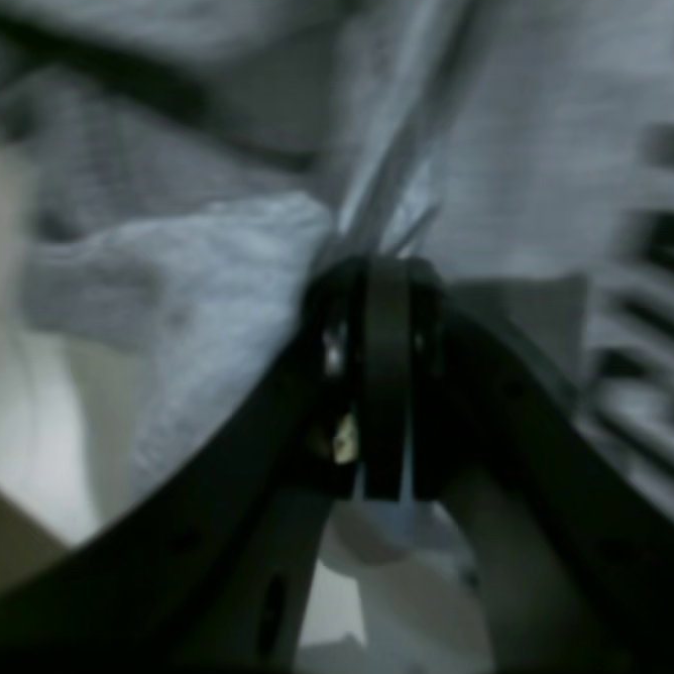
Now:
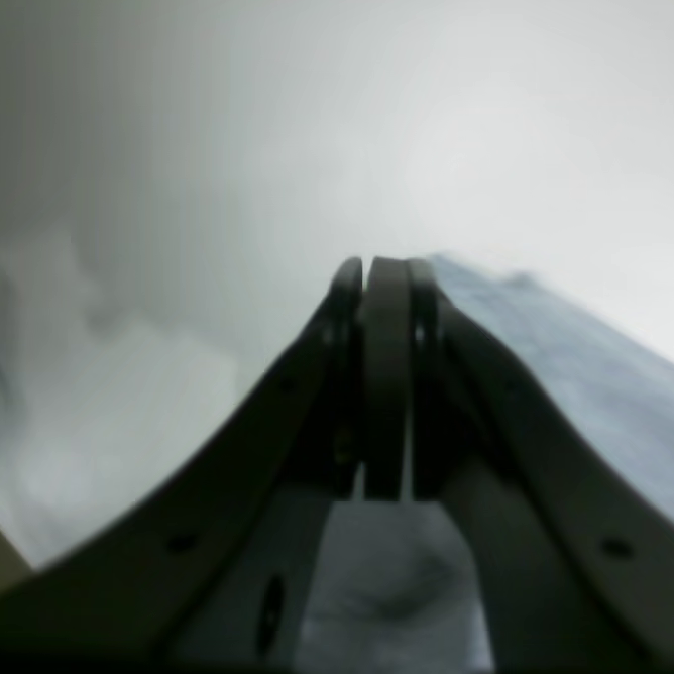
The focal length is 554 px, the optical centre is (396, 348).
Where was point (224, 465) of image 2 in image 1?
on the gripper
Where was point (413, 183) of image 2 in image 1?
out of view
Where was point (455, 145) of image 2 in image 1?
out of view
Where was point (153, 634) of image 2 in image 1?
on the gripper
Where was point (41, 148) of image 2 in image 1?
out of view
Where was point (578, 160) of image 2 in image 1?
out of view
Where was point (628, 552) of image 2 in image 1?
on the gripper
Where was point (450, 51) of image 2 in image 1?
out of view
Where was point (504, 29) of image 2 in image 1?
out of view
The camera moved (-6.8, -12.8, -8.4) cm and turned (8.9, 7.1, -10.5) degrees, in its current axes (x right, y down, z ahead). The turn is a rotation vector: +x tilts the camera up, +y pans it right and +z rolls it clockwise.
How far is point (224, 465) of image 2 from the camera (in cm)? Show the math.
Same point in image 1: it moves with the camera, so can't triangulate
Depth by eye ≈ 6.8 cm
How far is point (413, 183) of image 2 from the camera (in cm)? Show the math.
Same point in image 1: out of view, so can't triangulate
Depth by eye ≈ 23.7 cm
